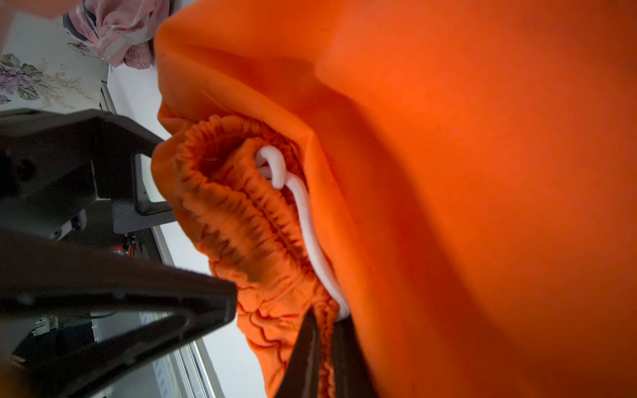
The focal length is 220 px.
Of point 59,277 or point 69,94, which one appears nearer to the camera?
point 59,277

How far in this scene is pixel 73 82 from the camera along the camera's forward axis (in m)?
0.385

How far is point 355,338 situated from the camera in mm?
77

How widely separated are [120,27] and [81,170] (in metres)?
0.168

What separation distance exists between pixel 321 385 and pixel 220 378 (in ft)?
0.493

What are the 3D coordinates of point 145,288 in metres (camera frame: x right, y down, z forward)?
(-0.048, 0.024, 0.062)

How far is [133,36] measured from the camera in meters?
0.215

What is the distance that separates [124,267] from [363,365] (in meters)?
0.072

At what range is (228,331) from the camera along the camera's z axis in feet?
0.537

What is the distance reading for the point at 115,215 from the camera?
5.37 inches

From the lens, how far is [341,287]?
0.246ft

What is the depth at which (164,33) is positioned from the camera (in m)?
0.089

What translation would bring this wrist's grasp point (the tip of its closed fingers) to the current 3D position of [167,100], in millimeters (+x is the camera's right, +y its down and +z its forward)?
(-70, -92, 7)

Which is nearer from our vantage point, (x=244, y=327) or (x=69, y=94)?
(x=244, y=327)

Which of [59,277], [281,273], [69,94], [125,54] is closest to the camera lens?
[59,277]

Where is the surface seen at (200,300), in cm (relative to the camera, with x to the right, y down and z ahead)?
(-3.9, 3.2, 7.4)

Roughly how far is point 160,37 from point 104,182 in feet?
0.303

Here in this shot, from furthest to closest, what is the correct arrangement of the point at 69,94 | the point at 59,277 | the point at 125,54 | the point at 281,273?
the point at 69,94 → the point at 125,54 → the point at 281,273 → the point at 59,277

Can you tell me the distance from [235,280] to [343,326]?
0.044 metres

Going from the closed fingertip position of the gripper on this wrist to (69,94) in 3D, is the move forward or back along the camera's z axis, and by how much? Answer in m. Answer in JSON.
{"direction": "forward", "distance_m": 0.294}

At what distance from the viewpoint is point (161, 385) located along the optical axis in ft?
0.850

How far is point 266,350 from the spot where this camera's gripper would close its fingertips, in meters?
0.024

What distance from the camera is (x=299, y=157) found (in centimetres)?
8.8

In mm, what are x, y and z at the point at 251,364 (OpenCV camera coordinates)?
(-45, 103, 148)

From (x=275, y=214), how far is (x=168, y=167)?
0.043 meters

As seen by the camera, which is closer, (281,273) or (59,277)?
(59,277)
